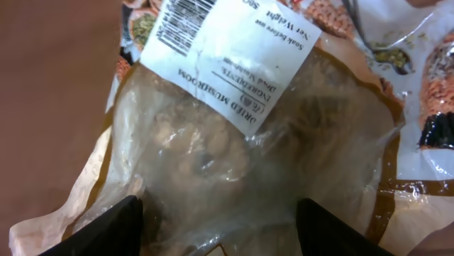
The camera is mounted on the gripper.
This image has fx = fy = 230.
Is the tool center point of the end effector to the right of the barcode? Return a boolean. Answer: True
Does the white label lie within 3 centimetres of the gripper's fingertips in a direct line? Return a boolean. Answer: False
Tell me whether the white label needs to go down or up in the image to reach the barcode. Answer: Up
